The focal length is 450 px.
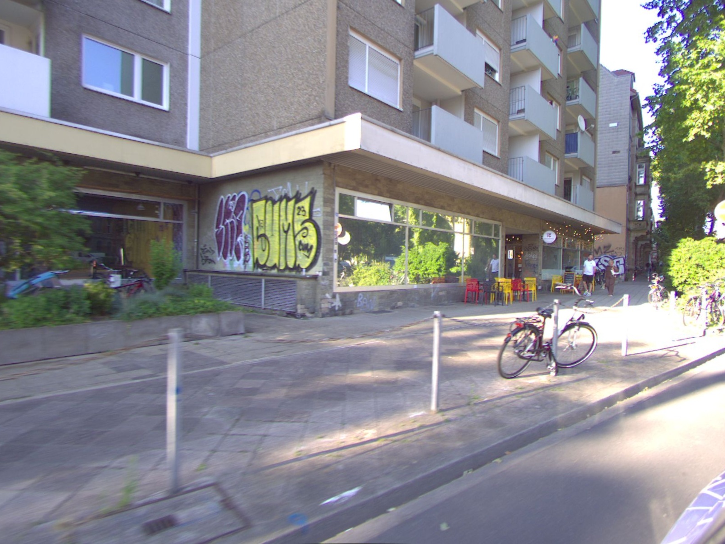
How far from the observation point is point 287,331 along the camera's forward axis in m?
8.10

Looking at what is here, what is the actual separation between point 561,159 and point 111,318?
23.2 m

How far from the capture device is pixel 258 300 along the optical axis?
36.4 ft

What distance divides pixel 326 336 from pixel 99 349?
3.44m

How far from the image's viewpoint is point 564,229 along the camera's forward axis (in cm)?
2405

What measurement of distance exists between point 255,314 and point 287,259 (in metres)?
1.51

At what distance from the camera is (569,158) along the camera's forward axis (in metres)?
25.1

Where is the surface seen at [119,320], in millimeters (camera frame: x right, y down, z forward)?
(-3447, 666, 6321)

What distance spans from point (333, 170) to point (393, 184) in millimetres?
2398

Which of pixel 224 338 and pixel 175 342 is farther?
pixel 224 338

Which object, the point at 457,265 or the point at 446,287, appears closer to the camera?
the point at 446,287

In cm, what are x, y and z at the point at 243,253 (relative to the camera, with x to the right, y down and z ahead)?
(-328, -50, 1229)

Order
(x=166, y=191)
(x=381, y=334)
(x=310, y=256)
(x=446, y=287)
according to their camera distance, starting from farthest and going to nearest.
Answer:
(x=446, y=287), (x=166, y=191), (x=310, y=256), (x=381, y=334)

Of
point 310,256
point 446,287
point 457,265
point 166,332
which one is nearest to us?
point 166,332

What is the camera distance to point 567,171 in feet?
89.4

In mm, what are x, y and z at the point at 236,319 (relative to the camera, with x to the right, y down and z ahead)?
(-2684, 966, 9518)

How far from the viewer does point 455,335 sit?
838cm

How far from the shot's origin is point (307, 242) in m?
10.6

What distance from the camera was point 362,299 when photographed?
37.6 feet

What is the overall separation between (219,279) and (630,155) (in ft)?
132

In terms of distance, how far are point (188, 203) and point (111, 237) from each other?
5.91m

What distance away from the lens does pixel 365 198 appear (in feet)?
38.2
